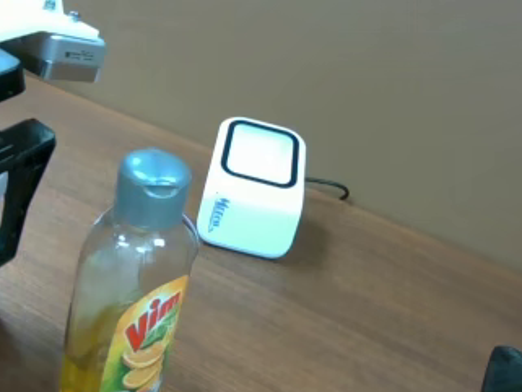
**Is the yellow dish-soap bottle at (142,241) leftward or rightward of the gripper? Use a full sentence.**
To grasp the yellow dish-soap bottle at (142,241), the jaws have to slide left.

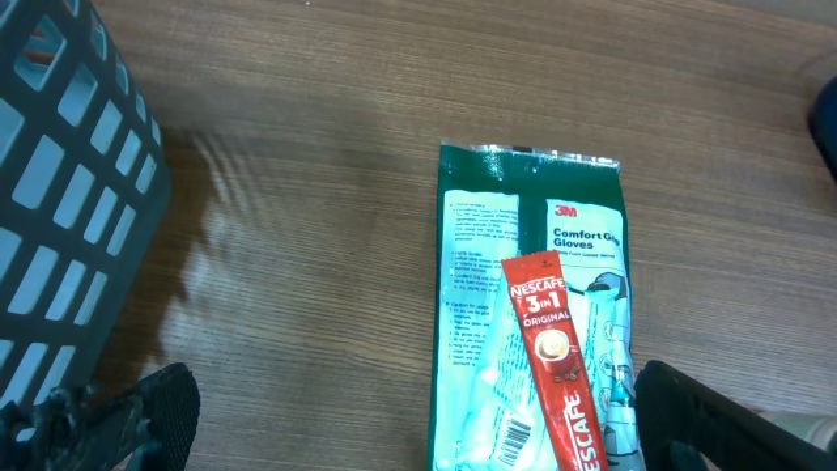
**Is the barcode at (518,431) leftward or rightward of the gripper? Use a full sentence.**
To grasp the barcode at (518,431), the jaws have to slide right.

